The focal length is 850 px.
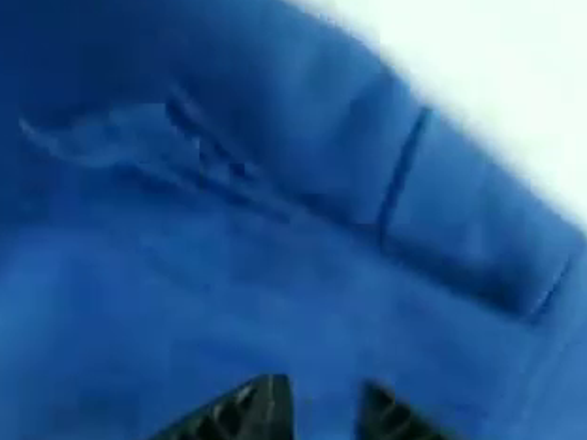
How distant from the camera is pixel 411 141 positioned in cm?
17.0

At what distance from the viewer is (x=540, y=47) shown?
18.0 centimetres

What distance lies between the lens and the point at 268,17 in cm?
16.7

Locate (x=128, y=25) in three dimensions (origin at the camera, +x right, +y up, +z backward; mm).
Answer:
(-31, 37, -168)

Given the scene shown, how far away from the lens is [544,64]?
18.1cm

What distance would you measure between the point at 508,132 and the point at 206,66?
0.213 feet

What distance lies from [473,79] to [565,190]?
3.1 centimetres

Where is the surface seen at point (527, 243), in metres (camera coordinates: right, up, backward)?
(0.048, -0.005, -0.170)

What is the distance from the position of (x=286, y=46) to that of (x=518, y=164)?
0.183 feet

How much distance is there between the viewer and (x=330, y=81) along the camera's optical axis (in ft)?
0.552

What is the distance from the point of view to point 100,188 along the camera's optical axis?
0.168 meters

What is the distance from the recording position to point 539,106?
7.13 inches

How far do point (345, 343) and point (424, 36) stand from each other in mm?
66

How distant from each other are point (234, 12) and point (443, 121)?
46 mm

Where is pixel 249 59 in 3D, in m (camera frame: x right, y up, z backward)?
(-0.008, 0.031, -0.166)

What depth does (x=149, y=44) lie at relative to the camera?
0.552 ft

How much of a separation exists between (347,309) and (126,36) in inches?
2.69

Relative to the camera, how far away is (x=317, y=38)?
16.9 centimetres
